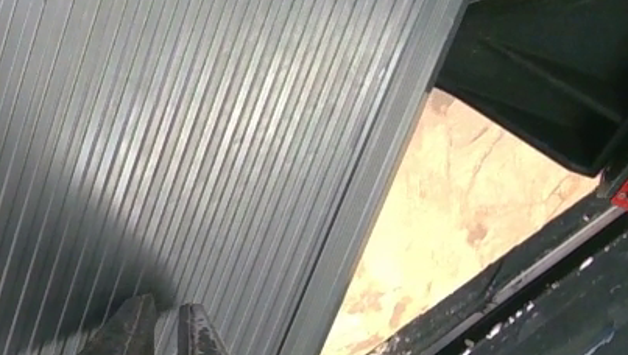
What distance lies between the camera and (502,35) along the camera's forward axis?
223 millimetres

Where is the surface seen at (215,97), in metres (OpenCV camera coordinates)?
(-0.021, -0.017, 0.142)

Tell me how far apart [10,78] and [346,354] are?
0.819 feet

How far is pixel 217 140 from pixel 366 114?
0.128 feet

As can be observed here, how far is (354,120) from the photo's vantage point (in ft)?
0.537

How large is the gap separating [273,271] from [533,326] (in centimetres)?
27.7

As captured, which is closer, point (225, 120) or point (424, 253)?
point (225, 120)

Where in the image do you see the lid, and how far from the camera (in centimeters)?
(165, 319), 12.1 centimeters

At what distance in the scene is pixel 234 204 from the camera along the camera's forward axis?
153 millimetres

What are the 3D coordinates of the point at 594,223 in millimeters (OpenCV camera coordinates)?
(154, 26, 406)

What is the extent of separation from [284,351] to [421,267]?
0.176 metres

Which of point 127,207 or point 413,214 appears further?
point 413,214

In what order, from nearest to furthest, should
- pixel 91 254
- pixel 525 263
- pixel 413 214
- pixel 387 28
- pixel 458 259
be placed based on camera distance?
1. pixel 91 254
2. pixel 387 28
3. pixel 413 214
4. pixel 458 259
5. pixel 525 263

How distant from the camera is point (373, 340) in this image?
339mm

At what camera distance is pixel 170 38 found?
0.133m

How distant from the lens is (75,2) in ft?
0.396

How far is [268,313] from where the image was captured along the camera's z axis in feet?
0.552

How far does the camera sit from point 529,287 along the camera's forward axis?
1.302 ft
